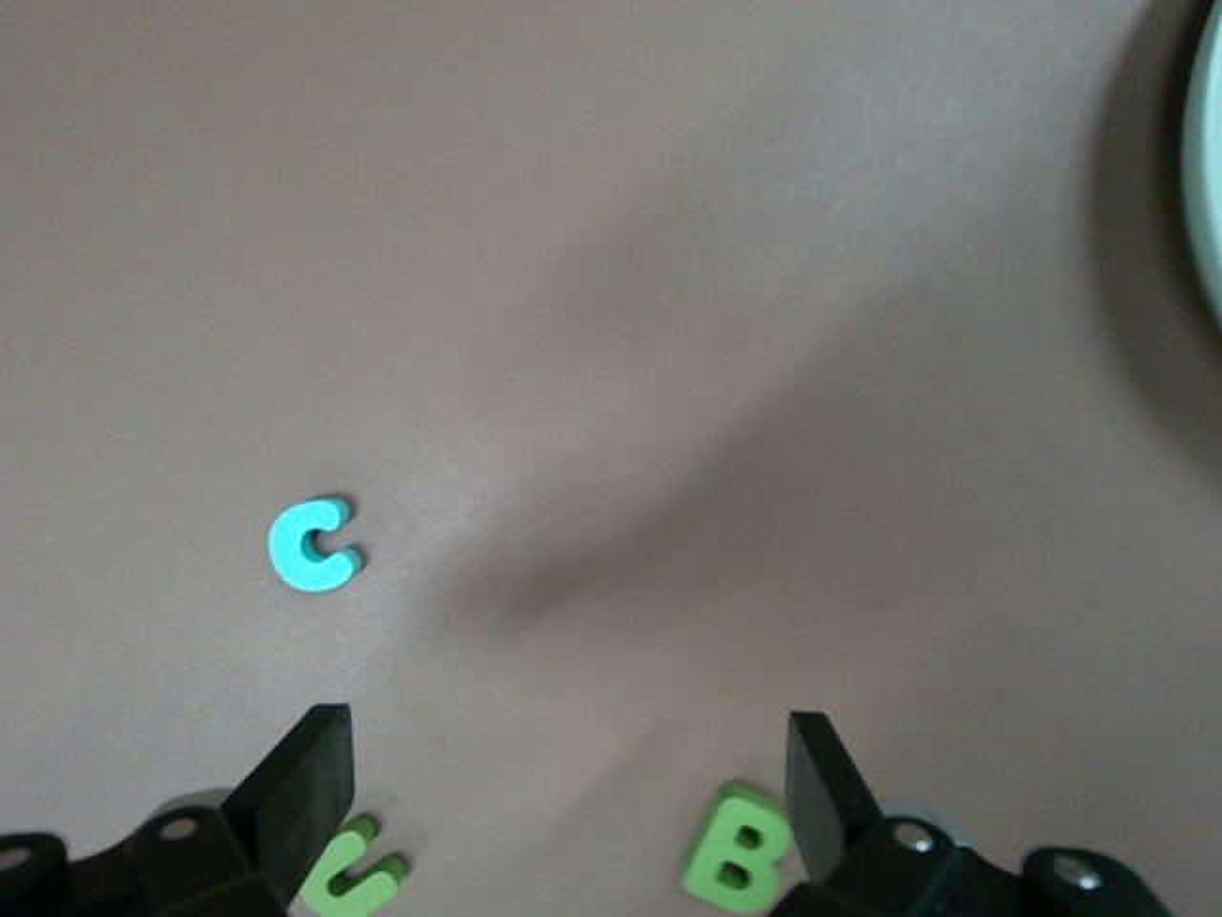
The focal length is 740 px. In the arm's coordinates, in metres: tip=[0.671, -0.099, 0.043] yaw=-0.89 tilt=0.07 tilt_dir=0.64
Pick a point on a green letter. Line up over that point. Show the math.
Green letter: at (745, 839)
Where the gripper would land: (580, 683)
Offset right in the picture ≈ 0.046 m
Offset up in the picture ≈ -0.045 m
Picture right, in the arm's axes = (cos(yaw), sin(yaw)) = (cos(-0.89), sin(-0.89)) = (0.629, -0.777)
Picture up, in the arm's axes = (-sin(yaw), cos(yaw)) = (0.777, 0.629)
Move = offset right × picture right + offset up × picture up = 0.046 × (0.629, -0.777) + (-0.045) × (0.777, 0.629) = (-0.006, -0.064) m
Target = tip + move = (0.671, -0.099) + (-0.006, -0.064) = (0.665, -0.163) m
Length of the move = √((-0.006)² + (-0.064)²) = 0.064 m
Lined up already (within 0.02 m)? 0.064 ≥ 0.02, so no
